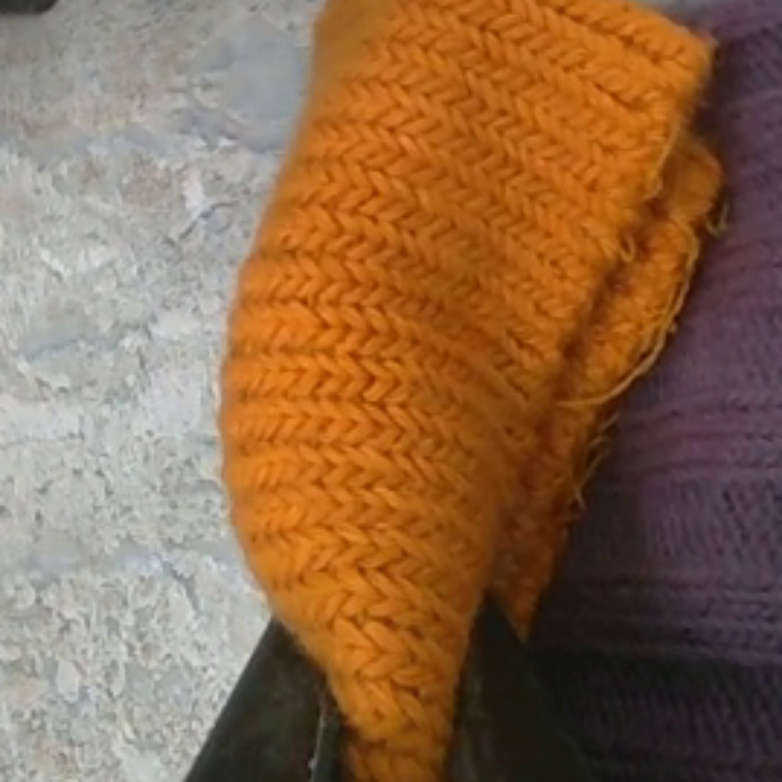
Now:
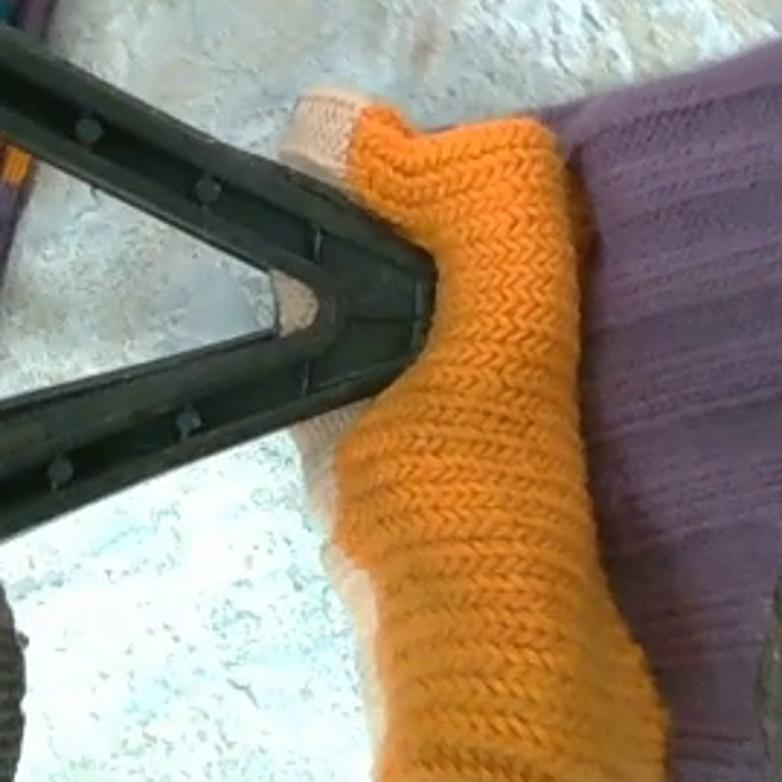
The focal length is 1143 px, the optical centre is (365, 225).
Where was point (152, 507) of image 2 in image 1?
[116, 315]
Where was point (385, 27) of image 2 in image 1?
out of view
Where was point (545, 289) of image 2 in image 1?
moved
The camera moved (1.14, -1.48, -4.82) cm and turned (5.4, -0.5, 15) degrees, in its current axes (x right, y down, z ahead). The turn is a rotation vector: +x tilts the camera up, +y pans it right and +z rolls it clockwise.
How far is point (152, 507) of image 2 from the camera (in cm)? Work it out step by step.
Match in image 1: (116, 315)
Lens distortion: small
Without the rotation = (116, 315) rotated by (-5.4, 0.5, -15) degrees = (169, 484)
Shift in y = 484 − 507 = -23 px
Pixels from centre = 484 − 225 = 259 px
Depth = (focal length × move down − pixels from centre × move ahead) / shift = (1143 × (-1.48) − 259 × (-4.82)) / (-23) = (-1691.64 − (-1248.38)) / (-23) = -443.26 / (-23) = 19.3 cm
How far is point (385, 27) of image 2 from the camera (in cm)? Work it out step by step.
Match in image 1: out of view, so can't triangulate
Estimated depth ≈ 18.1 cm
